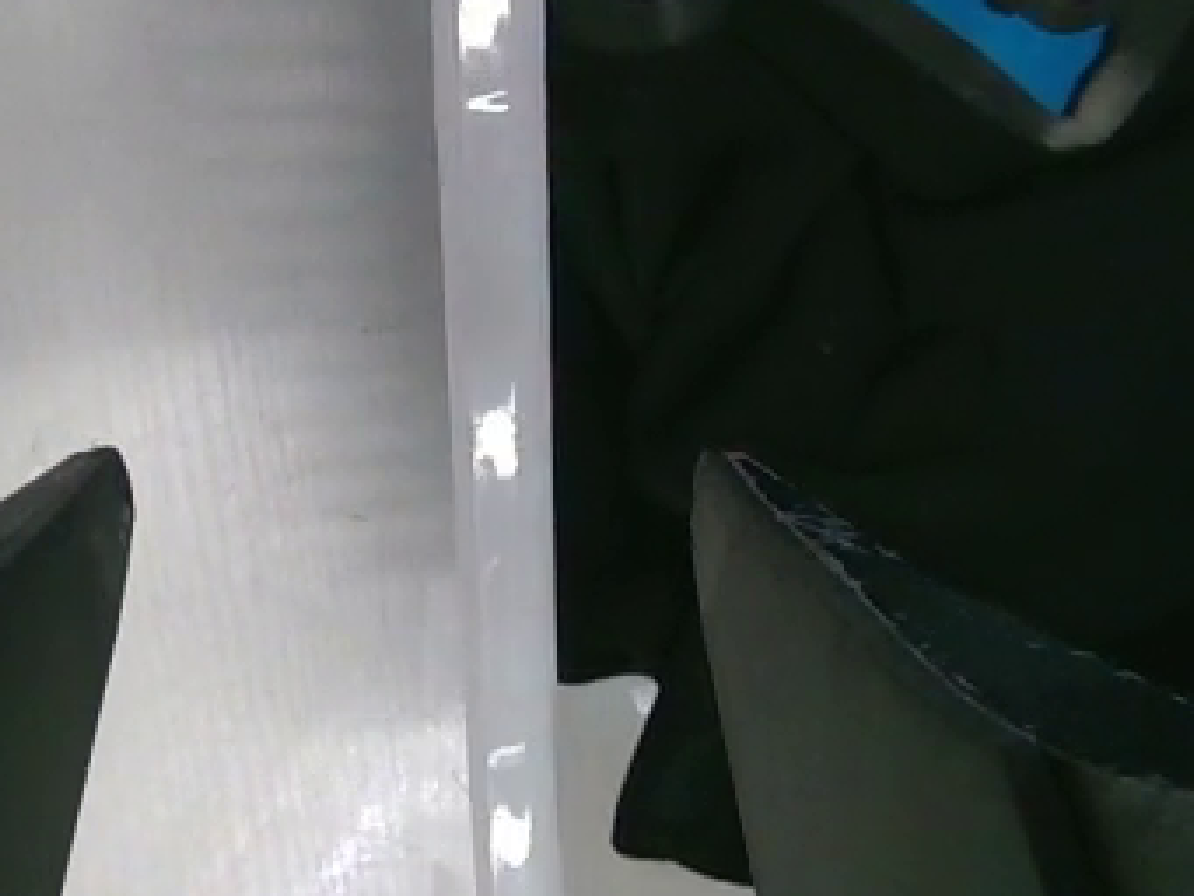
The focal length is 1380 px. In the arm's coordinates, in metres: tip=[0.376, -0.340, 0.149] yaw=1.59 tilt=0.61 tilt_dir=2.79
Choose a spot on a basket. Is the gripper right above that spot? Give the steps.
Basket: pixel (477, 159)
Going straight down, the gripper lands at: (250, 200)
Error right in the picture ≈ 0.017 m
Error up in the picture ≈ 0.029 m
Picture right, in the arm's axes = (cos(yaw), sin(yaw)) = (cos(1.59), sin(1.59)) = (-0.019, 1.000)
Picture up, in the arm's axes = (-sin(yaw), cos(yaw)) = (-1.000, -0.019)
Move = error right × picture right + error up × picture up = 0.017 × (-0.019, 1.000) + 0.029 × (-1.000, -0.019) = (-0.029, 0.016) m
New position = tip + move = (0.376, -0.340) + (-0.029, 0.016) = (0.347, -0.324) m
Distance to move = √((-0.029)² + 0.016²) = 0.033 m
Lined up (within 0.02 m)? 0.033 ≥ 0.02, so no
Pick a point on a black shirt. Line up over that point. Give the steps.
Black shirt: pixel (1045, 369)
Going straight down, the gripper lands at: (250, 200)
Error right in the picture ≈ 0.111 m
Error up in the picture ≈ -0.010 m
Picture right, in the arm's axes = (cos(yaw), sin(yaw)) = (cos(1.59), sin(1.59)) = (-0.019, 1.000)
Picture up, in the arm's axes = (-sin(yaw), cos(yaw)) = (-1.000, -0.019)
Move = error right × picture right + error up × picture up = 0.111 × (-0.019, 1.000) + (-0.010) × (-1.000, -0.019) = (0.008, 0.111) m
New position = tip + move = (0.376, -0.340) + (0.008, 0.111) = (0.384, -0.229) m
Distance to move = √(0.008² + 0.111²) = 0.111 m
Lined up already (within 0.02 m)? 0.111 ≥ 0.02, so no
